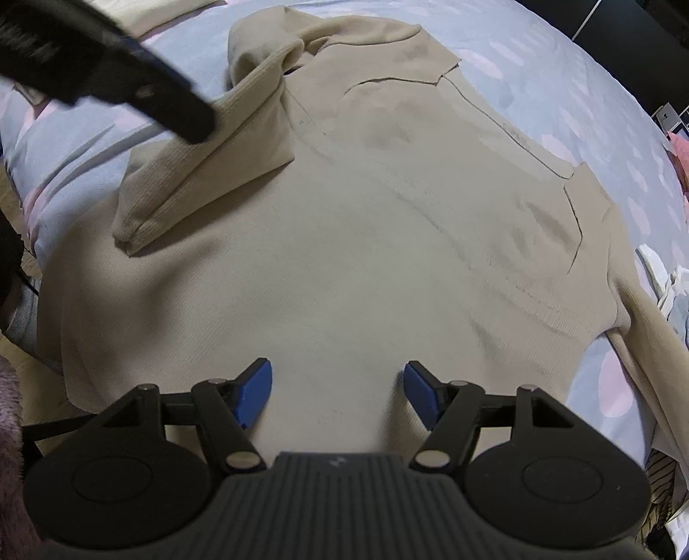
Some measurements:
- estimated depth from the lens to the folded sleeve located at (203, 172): 16.3 centimetres
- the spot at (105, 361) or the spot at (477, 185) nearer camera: the spot at (105, 361)
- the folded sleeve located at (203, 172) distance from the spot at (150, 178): 3.1 centimetres
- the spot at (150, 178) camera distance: 14.8 centimetres
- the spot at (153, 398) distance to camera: 7.8 centimetres
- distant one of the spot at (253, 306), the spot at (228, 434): the spot at (253, 306)
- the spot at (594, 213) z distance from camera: 25.8 centimetres
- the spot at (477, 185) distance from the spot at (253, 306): 19.4 centimetres
